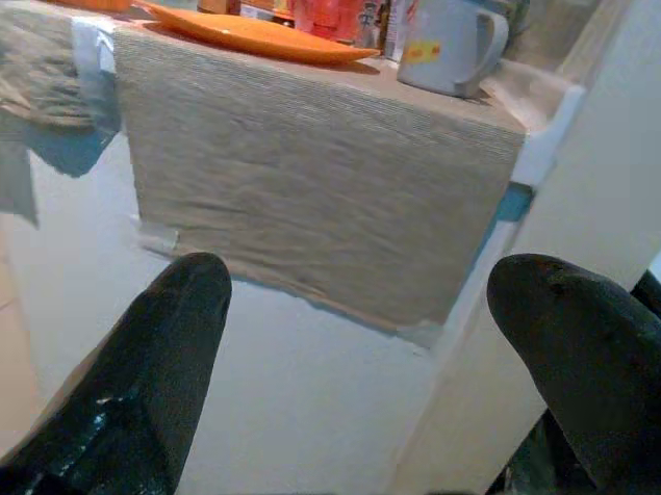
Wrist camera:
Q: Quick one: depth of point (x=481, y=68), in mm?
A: 350 mm or so.
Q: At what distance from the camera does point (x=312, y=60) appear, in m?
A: That's 0.338 m.
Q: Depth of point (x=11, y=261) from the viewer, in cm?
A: 51.8 cm from the camera.
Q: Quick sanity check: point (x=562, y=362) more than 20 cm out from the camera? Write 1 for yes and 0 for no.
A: 0
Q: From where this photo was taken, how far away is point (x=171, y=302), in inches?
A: 2.9 in or so.
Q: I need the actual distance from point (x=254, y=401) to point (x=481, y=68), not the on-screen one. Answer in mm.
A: ~426 mm
